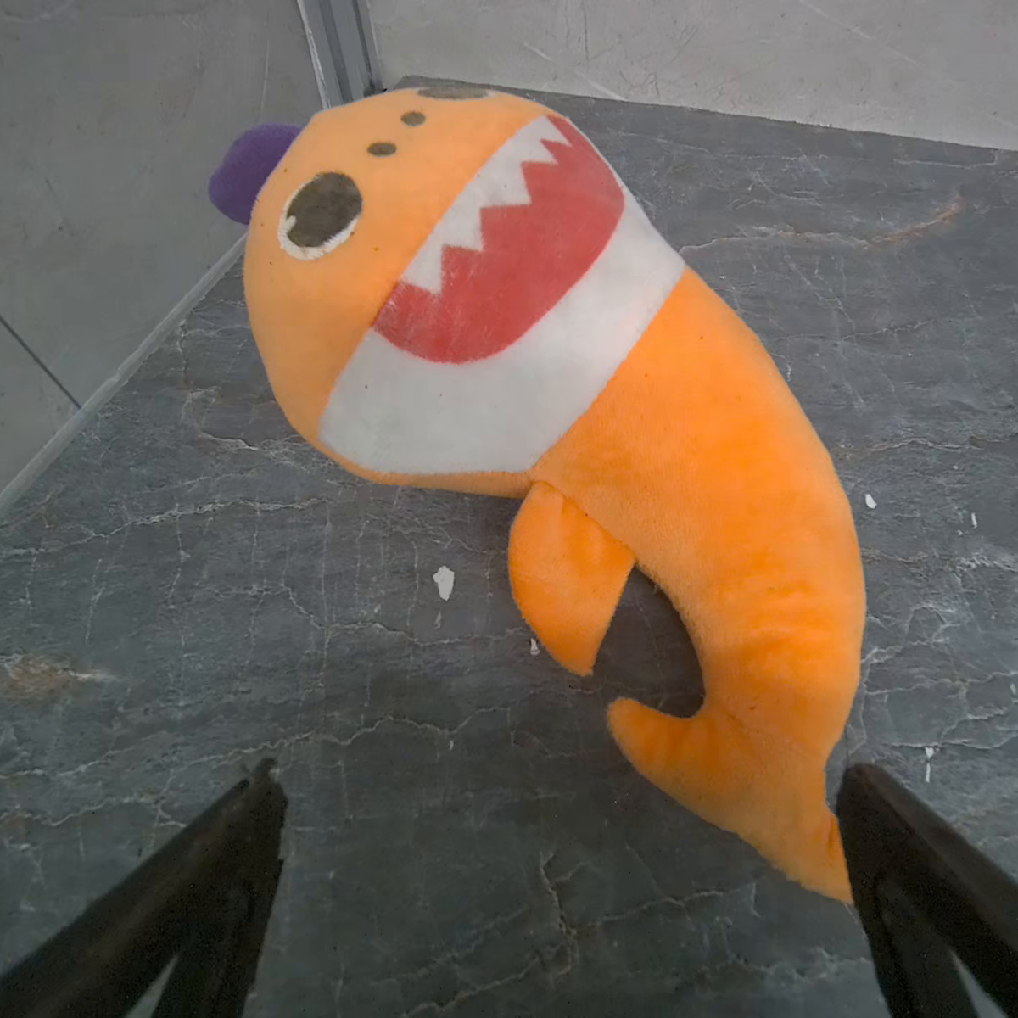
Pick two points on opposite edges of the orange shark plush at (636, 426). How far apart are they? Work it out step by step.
Actual size ≈ 8.4 cm
Opposite edges: (510, 553), (742, 321)
Size in the image = √((742 − 510)² + (553 − 321)²) = 328 px
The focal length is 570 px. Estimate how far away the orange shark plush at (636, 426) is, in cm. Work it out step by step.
Distance from the camera = focal length × actual size ÷ size in the image = 570 × 8.4 ÷ 328 = 14.6 cm
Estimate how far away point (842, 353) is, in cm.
23.2
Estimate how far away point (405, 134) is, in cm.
14.7
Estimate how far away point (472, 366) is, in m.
0.140
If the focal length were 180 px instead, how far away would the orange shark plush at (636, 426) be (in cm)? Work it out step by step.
Distance from the camera = focal length × actual size ÷ size in the image = 180 × 8.4 ÷ 328 = 4.6 cm
